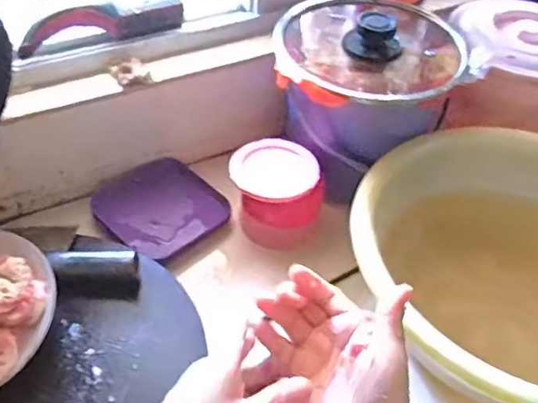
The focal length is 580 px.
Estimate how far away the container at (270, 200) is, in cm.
74.6
